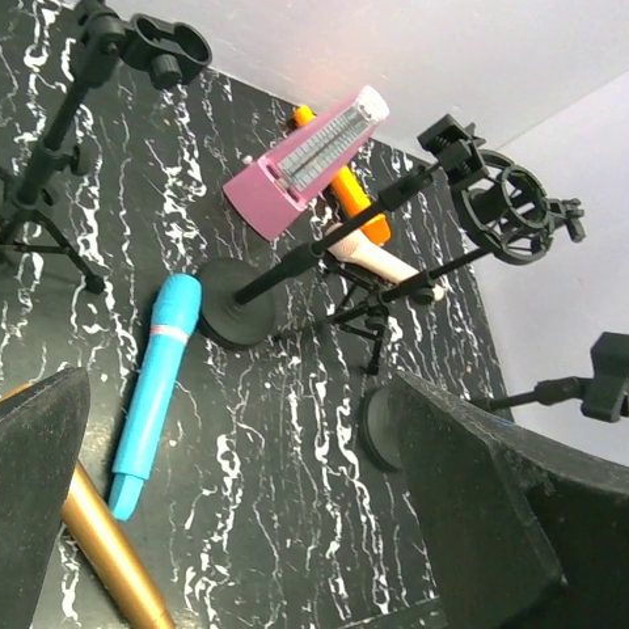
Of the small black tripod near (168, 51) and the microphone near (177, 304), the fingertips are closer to the small black tripod.
